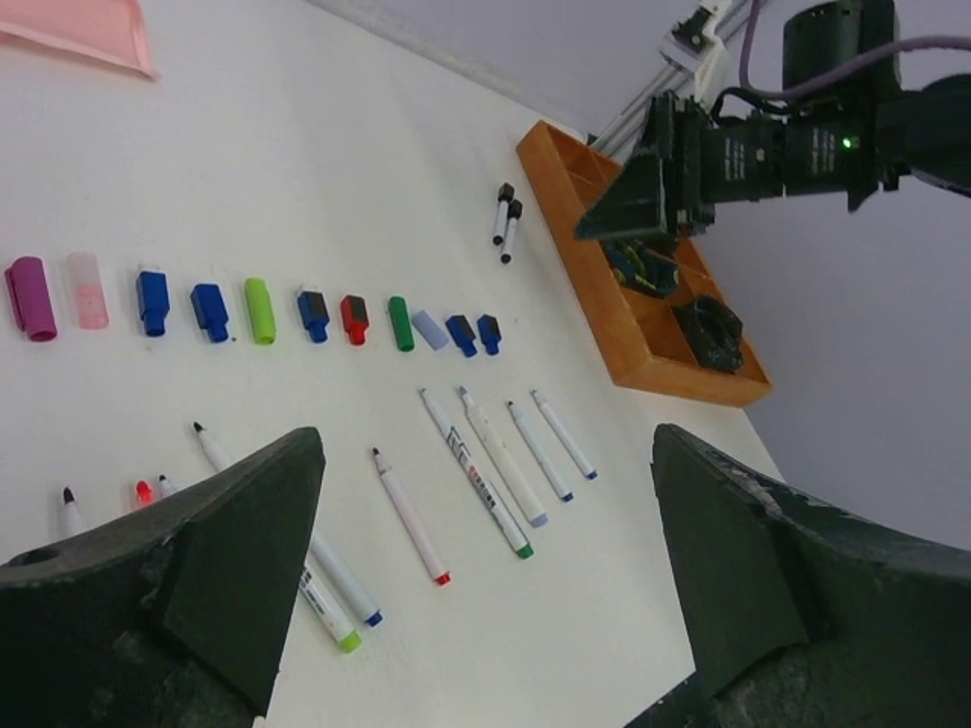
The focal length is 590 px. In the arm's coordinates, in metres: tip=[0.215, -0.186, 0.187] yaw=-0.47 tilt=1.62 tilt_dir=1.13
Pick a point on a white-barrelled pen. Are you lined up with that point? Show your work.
White-barrelled pen: at (565, 493)
Going straight down, the gripper lands at: (233, 634)
Error right in the picture ~ 0.205 m
Error up in the picture ~ 0.138 m
Picture right, in the arm's axes = (cos(yaw), sin(yaw)) = (cos(-0.47), sin(-0.47)) = (0.892, -0.453)
Picture up, in the arm's axes = (-sin(yaw), cos(yaw)) = (0.453, 0.892)
Move = error right * picture right + error up * picture up = 0.205 * (0.892, -0.453) + 0.138 * (0.453, 0.892) = (0.245, 0.030) m
Target = tip + move = (0.215, -0.186) + (0.245, 0.030) = (0.460, -0.156) m
Length of the move = sqrt(0.245**2 + 0.030**2) = 0.247 m
Lined up (within 0.02 m)? 0.247 >= 0.02, so no
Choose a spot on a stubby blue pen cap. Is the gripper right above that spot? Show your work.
Stubby blue pen cap: at (153, 288)
Going straight down, the gripper lands at: (233, 634)
Error right in the picture ~ -0.091 m
Error up in the picture ~ 0.151 m
Picture right, in the arm's axes = (cos(yaw), sin(yaw)) = (cos(-0.47), sin(-0.47)) = (0.892, -0.453)
Picture up, in the arm's axes = (-sin(yaw), cos(yaw)) = (0.453, 0.892)
Move = error right * picture right + error up * picture up = -0.091 * (0.892, -0.453) + 0.151 * (0.453, 0.892) = (-0.013, 0.176) m
Target = tip + move = (0.215, -0.186) + (-0.013, 0.176) = (0.202, -0.010) m
Length of the move = sqrt((-0.013)**2 + 0.176**2) = 0.176 m
Lined up (within 0.02 m)? 0.176 >= 0.02, so no
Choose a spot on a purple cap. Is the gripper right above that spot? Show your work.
Purple cap: at (25, 276)
Going straight down, the gripper lands at: (233, 634)
Error right in the picture ~ -0.140 m
Error up in the picture ~ 0.127 m
Picture right, in the arm's axes = (cos(yaw), sin(yaw)) = (cos(-0.47), sin(-0.47)) = (0.892, -0.453)
Picture up, in the arm's axes = (-sin(yaw), cos(yaw)) = (0.453, 0.892)
Move = error right * picture right + error up * picture up = -0.140 * (0.892, -0.453) + 0.127 * (0.453, 0.892) = (-0.067, 0.177) m
Target = tip + move = (0.215, -0.186) + (-0.067, 0.177) = (0.148, -0.009) m
Length of the move = sqrt((-0.067)**2 + 0.177**2) = 0.189 m
Lined up (within 0.02 m)? 0.189 >= 0.02, so no
